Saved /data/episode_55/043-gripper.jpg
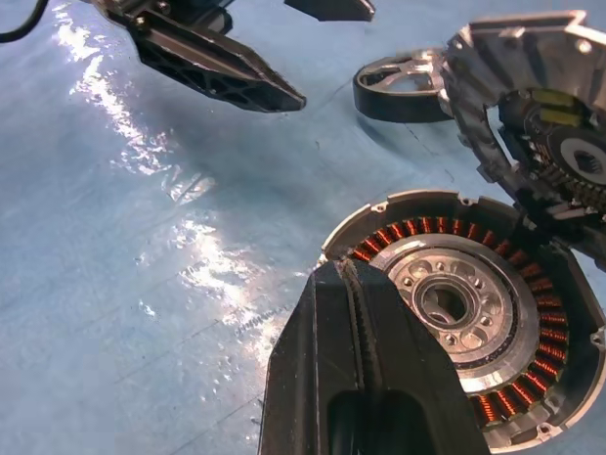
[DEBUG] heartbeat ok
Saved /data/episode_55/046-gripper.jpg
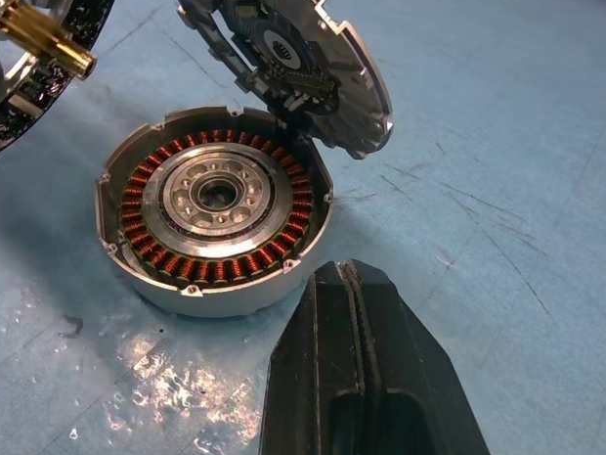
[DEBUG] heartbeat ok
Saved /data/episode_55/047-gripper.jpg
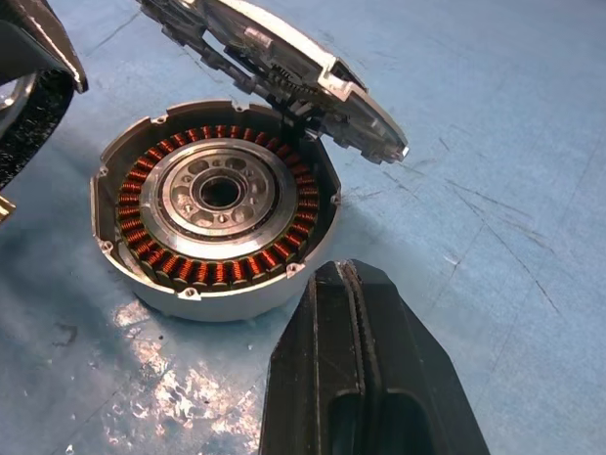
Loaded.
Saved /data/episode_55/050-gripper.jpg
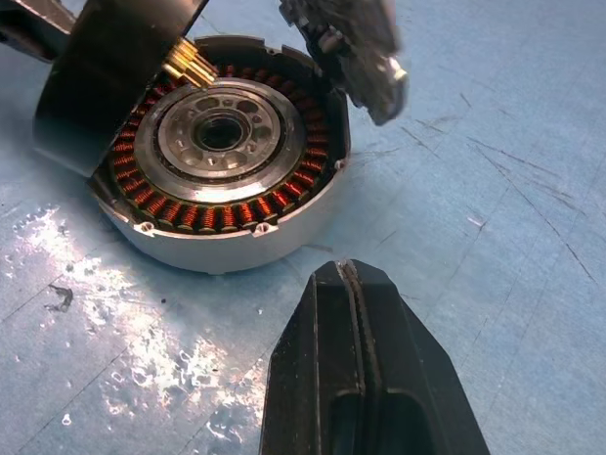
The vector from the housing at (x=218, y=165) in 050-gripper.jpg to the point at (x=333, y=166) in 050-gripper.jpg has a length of 4 cm.
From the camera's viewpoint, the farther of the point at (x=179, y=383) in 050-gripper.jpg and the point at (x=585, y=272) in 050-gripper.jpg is the point at (x=585, y=272) in 050-gripper.jpg.
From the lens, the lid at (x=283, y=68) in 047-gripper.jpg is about 11 cm away.
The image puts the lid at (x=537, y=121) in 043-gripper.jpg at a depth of 11 cm.
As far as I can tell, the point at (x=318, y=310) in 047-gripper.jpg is 7 cm from the camera.
